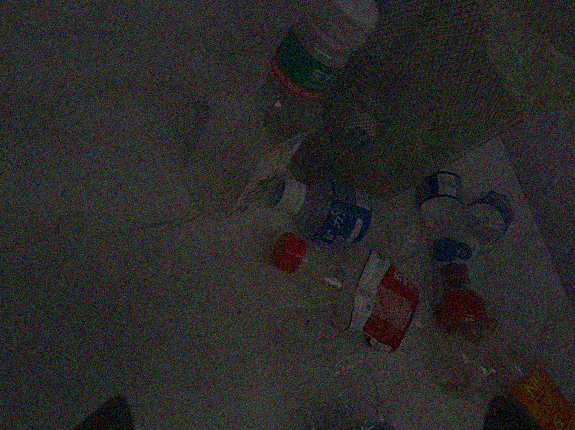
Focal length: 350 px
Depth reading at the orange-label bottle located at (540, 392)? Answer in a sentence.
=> Seen from the camera, the orange-label bottle located at (540, 392) lies at a depth of 38.0cm.
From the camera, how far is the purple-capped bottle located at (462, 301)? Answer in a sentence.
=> The purple-capped bottle located at (462, 301) appears at a camera distance of 38.6cm.
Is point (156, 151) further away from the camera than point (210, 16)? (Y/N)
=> N
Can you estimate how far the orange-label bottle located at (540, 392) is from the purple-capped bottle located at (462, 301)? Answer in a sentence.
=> Taking depth into account, the purple-capped bottle located at (462, 301) and the orange-label bottle located at (540, 392) are 13.4cm apart.
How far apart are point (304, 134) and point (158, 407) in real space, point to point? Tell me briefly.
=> The distance of point (304, 134) from point (158, 407) is about 20.2cm.
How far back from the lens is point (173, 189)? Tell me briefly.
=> Measured from the camera, point (173, 189) is 31.6cm away.
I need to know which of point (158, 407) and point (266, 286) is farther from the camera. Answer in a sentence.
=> Between point (158, 407) and point (266, 286), the one lying at greater depth is point (266, 286).
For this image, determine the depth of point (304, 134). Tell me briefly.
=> In camera coordinates, point (304, 134) has a depth of 25.0cm.
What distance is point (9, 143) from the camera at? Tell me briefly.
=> Point (9, 143) appears at a camera distance of 26.8cm.
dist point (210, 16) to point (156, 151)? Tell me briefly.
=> Straight-line distance, point (210, 16) to point (156, 151): 20.8cm.
